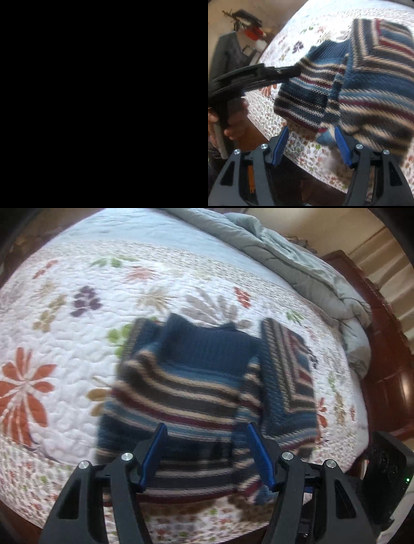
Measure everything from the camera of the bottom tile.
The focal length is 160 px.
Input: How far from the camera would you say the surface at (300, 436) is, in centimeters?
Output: Roughly 19.7 centimeters from the viewpoint.
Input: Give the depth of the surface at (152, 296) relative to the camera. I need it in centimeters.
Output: Around 26.8 centimeters.
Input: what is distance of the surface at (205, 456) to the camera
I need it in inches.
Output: Roughly 7.4 inches from the viewpoint.
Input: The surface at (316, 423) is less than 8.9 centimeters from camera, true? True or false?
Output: False
